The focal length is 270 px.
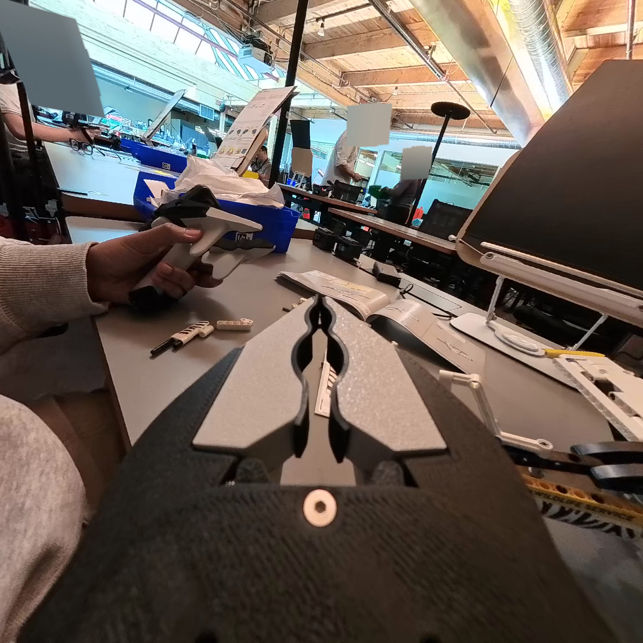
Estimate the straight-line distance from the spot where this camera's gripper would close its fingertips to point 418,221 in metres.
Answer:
4.954

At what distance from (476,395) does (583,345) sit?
84.83 inches

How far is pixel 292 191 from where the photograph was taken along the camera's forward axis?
2794 millimetres

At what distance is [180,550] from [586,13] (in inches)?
206.64

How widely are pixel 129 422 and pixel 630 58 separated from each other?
17.444 feet

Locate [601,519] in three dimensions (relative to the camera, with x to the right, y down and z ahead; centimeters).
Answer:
(15.5, 10.9, 14.9)

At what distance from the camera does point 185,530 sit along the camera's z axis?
0.154 ft

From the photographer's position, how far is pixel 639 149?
390 millimetres

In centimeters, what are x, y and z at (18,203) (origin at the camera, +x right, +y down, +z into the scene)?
(-64.9, -25.4, 57.8)

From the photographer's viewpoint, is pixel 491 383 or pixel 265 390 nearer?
pixel 265 390

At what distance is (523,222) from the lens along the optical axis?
0.437m

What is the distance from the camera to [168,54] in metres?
4.786

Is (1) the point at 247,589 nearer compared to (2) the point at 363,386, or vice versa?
(1) the point at 247,589

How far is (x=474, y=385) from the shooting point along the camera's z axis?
6.47 inches

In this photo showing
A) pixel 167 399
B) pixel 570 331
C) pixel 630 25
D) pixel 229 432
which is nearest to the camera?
pixel 229 432

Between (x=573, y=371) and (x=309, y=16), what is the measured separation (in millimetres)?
6869

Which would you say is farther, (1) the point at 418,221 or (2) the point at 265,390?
(1) the point at 418,221

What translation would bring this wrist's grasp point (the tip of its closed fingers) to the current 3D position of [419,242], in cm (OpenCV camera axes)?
(67.6, -53.2, 171.6)

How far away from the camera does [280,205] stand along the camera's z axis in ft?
1.974

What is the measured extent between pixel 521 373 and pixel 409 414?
1.458ft

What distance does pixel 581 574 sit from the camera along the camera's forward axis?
170mm

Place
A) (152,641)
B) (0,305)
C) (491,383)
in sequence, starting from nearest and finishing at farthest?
(152,641) < (0,305) < (491,383)

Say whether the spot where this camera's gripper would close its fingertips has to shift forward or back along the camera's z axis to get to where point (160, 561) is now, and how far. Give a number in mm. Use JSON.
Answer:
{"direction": "back", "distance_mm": 109}

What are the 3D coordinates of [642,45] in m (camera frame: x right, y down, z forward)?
(3.675, -3.162, 3.089)

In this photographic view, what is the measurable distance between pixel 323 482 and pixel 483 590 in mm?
158

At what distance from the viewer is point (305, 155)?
2.656 metres

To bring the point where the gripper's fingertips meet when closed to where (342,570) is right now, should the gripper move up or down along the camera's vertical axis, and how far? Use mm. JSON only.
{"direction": "down", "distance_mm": 54}
